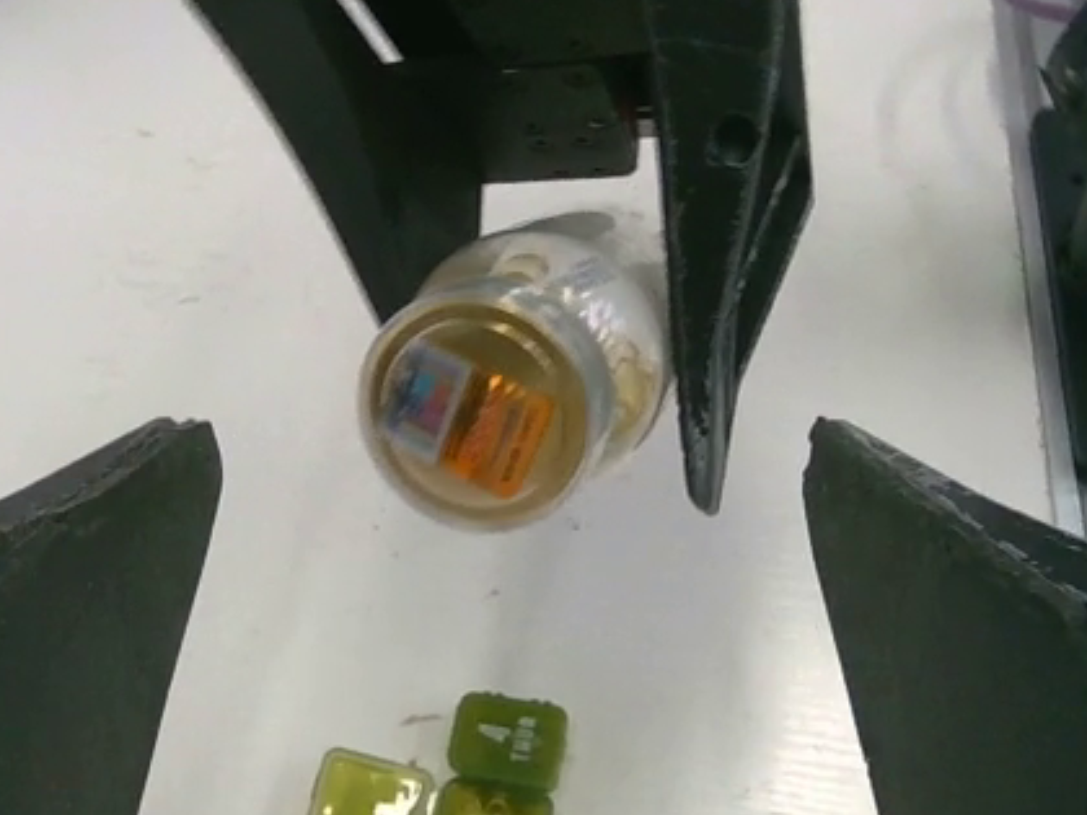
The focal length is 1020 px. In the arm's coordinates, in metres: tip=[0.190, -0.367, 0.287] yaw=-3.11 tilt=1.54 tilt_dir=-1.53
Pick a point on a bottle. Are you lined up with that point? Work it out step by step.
Bottle: pixel (516, 379)
Spot straight below the gripper: (520, 485)
Offset right in the image ~ 0.001 m
Offset up in the image ~ 0.012 m
Image right, in the arm's axes = (cos(yaw), sin(yaw)) = (cos(-3.11), sin(-3.11)) = (-1.000, -0.032)
Image up, in the arm's axes = (-sin(yaw), cos(yaw)) = (0.032, -1.000)
Move = offset right * image right + offset up * image up = 0.001 * (-1.000, -0.032) + 0.012 * (0.032, -1.000) = (-0.001, -0.012) m
New position = tip + move = (0.190, -0.367) + (-0.001, -0.012) = (0.189, -0.379) m
Length of the move = sqrt((-0.001)**2 + (-0.012)**2) = 0.012 m
Lined up (within 0.02 m)? 0.012 < 0.02, so yes
